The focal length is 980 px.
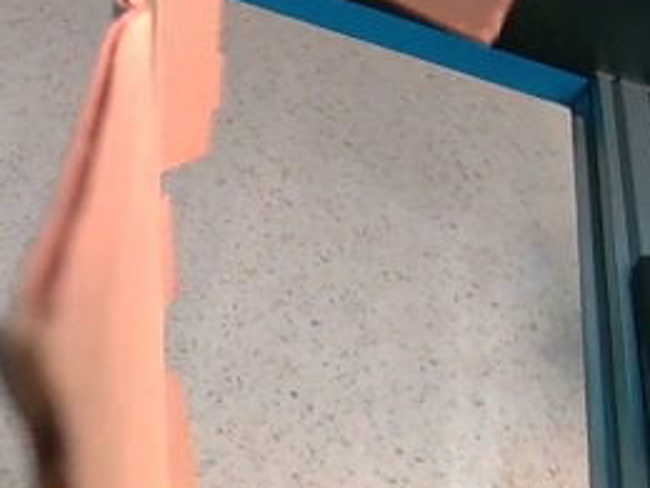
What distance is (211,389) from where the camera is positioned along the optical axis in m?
0.486

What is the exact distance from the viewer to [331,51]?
72.5 cm

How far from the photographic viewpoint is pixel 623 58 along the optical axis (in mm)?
796

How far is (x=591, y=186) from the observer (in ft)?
2.321

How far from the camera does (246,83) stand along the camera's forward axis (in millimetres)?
668

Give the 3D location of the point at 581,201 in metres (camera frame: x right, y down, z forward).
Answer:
(0.166, -0.029, 0.686)

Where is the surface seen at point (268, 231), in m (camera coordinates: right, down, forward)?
(-0.034, -0.008, 0.574)

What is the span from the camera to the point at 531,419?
53.6 centimetres

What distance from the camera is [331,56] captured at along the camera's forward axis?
2.369 ft

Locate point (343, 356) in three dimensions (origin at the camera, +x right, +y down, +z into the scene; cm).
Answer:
(0.8, 5.9, 52.7)

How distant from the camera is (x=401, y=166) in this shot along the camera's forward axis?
65.5 centimetres

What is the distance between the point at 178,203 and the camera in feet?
1.863

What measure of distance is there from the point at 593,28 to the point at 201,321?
430 millimetres

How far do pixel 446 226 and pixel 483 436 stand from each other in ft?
0.499

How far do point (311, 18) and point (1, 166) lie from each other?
304 millimetres

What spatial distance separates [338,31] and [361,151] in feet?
0.465

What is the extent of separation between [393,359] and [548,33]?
364 mm
